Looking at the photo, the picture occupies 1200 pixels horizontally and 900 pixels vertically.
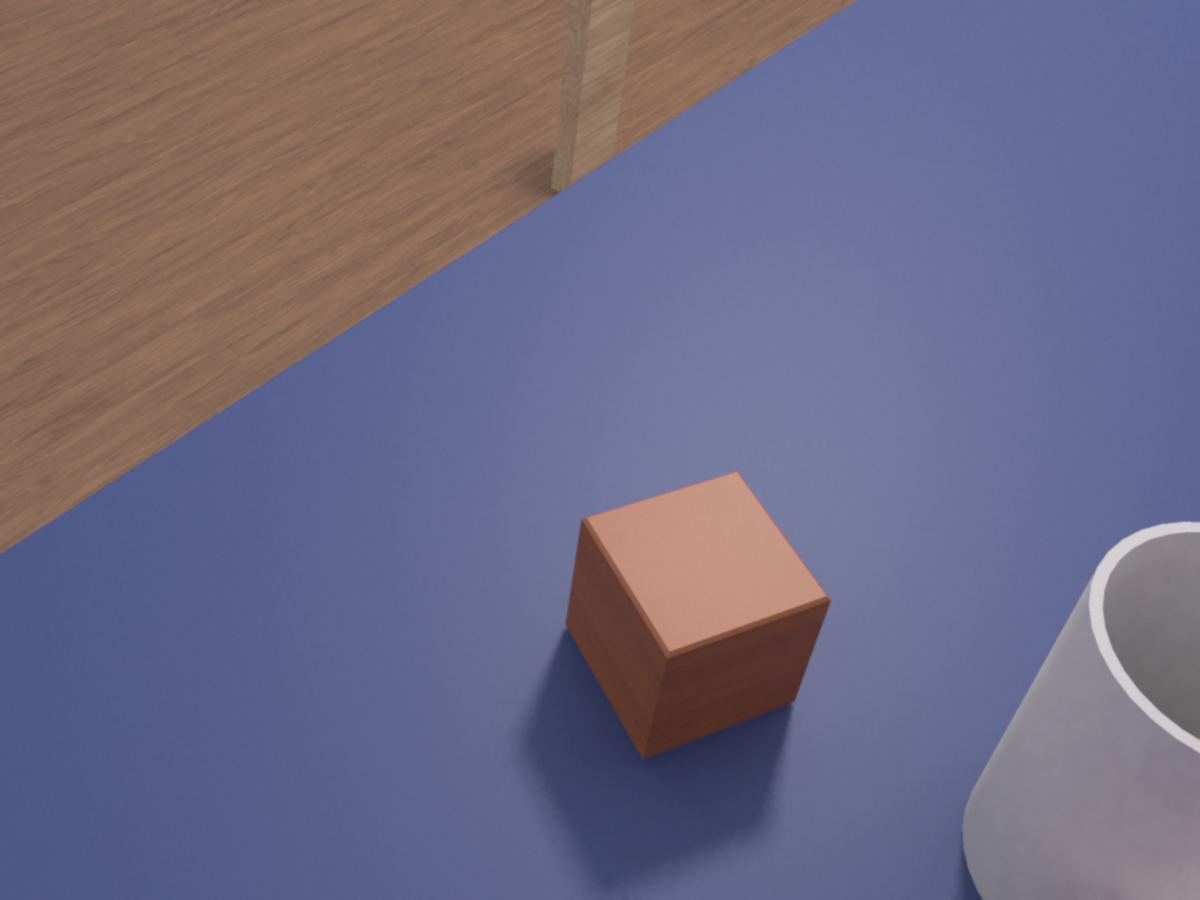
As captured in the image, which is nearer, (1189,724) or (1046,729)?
(1046,729)

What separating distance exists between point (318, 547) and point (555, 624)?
0.074 metres

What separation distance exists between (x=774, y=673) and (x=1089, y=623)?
0.098 m

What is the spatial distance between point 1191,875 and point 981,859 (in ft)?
0.204

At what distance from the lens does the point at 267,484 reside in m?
0.447

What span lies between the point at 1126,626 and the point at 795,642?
8.3 cm

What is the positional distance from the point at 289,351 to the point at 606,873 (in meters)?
1.458

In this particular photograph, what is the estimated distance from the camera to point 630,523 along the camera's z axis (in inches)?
15.25

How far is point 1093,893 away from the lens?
0.341 m

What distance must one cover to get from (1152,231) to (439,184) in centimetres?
152.4

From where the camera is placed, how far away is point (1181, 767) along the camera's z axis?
11.89 inches

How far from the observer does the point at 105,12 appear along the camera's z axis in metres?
2.229

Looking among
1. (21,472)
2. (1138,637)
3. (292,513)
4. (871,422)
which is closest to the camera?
(1138,637)

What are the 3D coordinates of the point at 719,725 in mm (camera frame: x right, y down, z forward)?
(33, 75, 400)

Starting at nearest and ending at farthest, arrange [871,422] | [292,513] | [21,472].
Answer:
[292,513] → [871,422] → [21,472]

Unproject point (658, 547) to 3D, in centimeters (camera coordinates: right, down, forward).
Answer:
(1.5, 2.6, 38.3)

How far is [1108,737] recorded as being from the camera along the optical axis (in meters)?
0.314

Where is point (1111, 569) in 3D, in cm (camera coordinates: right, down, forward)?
(11.5, 2.7, 32.9)

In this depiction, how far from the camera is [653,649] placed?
366mm

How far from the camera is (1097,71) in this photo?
0.675 metres

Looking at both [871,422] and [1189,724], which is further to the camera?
[871,422]

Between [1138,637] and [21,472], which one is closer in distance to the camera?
[1138,637]

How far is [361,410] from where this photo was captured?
0.473 m
